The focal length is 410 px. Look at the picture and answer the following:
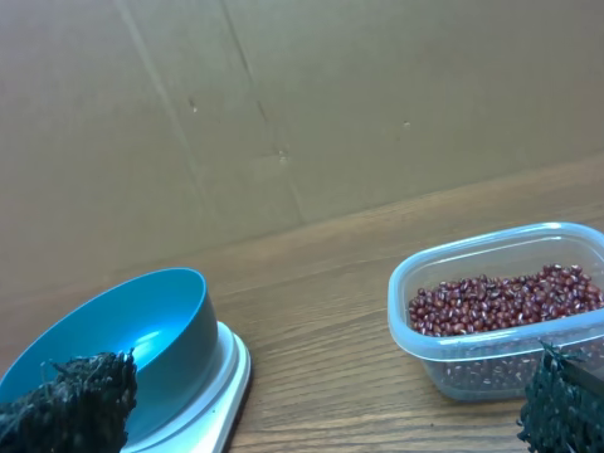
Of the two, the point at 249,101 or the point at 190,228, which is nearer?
the point at 249,101

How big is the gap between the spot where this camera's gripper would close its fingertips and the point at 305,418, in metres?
0.25

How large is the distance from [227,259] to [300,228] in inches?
4.86

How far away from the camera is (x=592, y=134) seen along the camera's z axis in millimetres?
522

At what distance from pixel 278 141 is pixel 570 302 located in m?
0.45

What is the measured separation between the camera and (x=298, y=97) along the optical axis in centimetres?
57.8

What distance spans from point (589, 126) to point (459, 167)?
17.8cm

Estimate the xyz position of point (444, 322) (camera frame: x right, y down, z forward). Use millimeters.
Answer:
(107, 72, 297)

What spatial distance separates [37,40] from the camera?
2.002ft

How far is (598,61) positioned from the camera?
484 millimetres

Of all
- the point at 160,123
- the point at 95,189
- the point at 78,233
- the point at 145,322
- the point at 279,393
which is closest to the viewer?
the point at 279,393

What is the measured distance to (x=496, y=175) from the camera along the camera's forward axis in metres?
0.57

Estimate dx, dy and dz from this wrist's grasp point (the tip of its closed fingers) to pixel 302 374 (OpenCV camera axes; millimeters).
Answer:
(-7, 97, 271)

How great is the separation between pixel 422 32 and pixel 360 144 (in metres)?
0.17

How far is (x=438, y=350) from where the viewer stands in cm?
24.0

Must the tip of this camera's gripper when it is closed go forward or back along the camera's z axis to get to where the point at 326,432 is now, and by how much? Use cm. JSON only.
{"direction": "forward", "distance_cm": 20.7}

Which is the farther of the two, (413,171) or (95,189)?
(95,189)

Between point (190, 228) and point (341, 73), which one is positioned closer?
point (341, 73)

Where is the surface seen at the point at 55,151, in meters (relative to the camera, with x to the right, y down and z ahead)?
(-0.393, -0.121, 0.686)

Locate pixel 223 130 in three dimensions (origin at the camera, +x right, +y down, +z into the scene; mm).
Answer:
(-116, -144, 620)

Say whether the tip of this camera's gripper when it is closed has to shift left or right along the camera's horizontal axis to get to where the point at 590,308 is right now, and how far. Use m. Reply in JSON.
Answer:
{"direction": "right", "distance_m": 0.186}

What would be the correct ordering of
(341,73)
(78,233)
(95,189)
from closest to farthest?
(341,73) < (95,189) < (78,233)

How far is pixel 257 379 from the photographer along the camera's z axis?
1.249 ft

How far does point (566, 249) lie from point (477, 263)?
0.218 feet

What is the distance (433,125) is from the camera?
558 mm

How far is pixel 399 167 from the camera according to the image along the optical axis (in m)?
0.59
